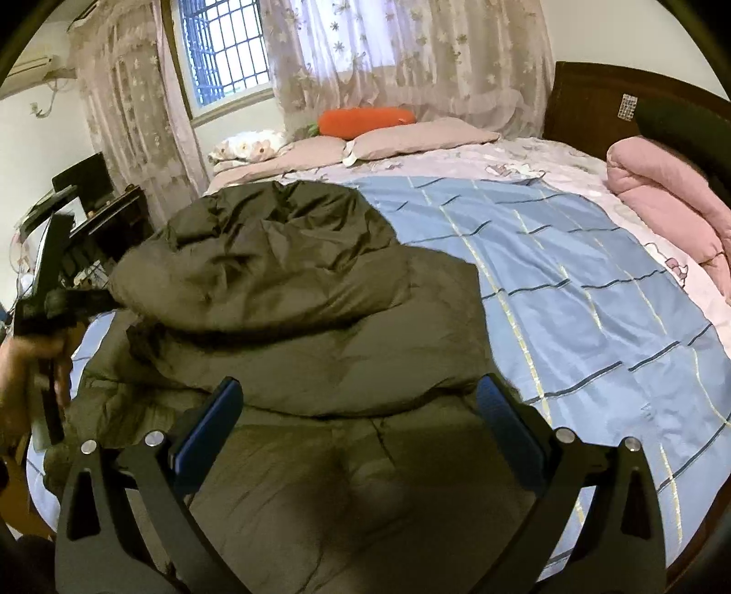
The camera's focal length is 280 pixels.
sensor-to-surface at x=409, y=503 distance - 15 cm
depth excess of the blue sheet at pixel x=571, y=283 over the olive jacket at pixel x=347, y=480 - 15 cm
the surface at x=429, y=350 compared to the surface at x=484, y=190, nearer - the surface at x=429, y=350
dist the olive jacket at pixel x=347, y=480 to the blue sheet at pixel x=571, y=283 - 39 cm
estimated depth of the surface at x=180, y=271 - 24 cm
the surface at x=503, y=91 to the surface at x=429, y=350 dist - 170 cm
